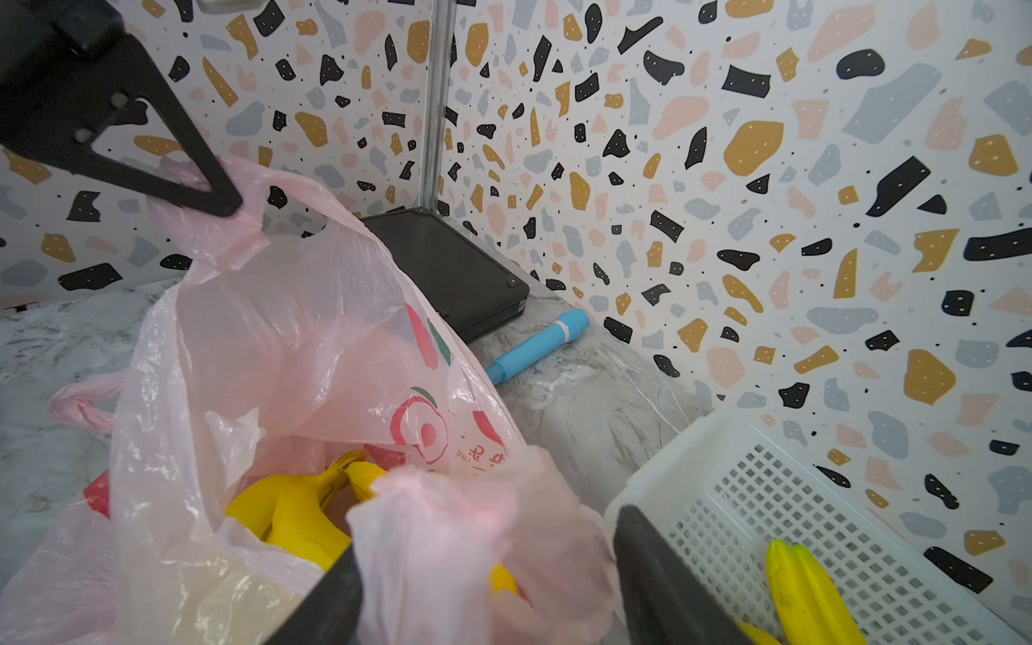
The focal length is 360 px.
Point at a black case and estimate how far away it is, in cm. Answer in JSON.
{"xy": [474, 292], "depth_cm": 54.7}
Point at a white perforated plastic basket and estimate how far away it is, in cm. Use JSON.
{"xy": [722, 491], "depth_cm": 42.9}
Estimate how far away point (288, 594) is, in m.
0.159
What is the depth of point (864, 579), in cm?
35.0
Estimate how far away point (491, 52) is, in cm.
64.8
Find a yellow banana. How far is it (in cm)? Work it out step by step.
Pixel: (811, 608)
Endpoints: (779, 614), (833, 584)
Size in the image = √((833 − 779)² + (614 − 584)²) = 62 px
Physical size ≈ 5.9 cm
Distance = focal length × physical size / size in the image = 360 × 5.9 / 62 = 34.3 cm
